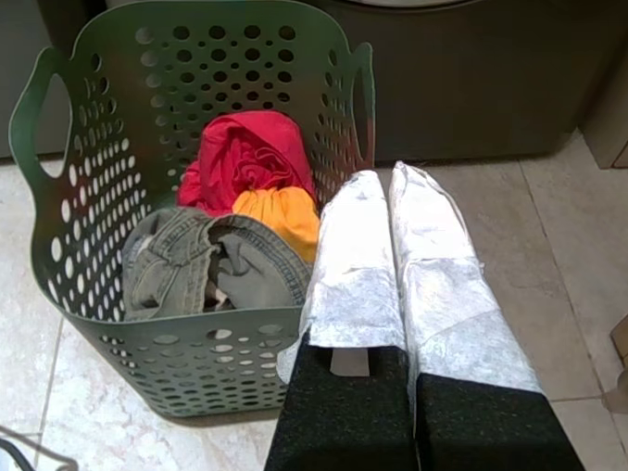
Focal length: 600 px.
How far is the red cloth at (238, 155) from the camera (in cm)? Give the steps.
Physical size: about 9.9 cm
Opposite edges: (230, 115), (245, 190)
Size in the image = sqrt((245 - 230)^2 + (190 - 115)^2) = 76 px
Distance = focal length * physical size / size in the image = 600 * 9.9 / 76 = 78.2 cm
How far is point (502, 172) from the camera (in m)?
0.995
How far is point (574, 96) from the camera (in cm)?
89.1
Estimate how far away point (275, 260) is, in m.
0.653
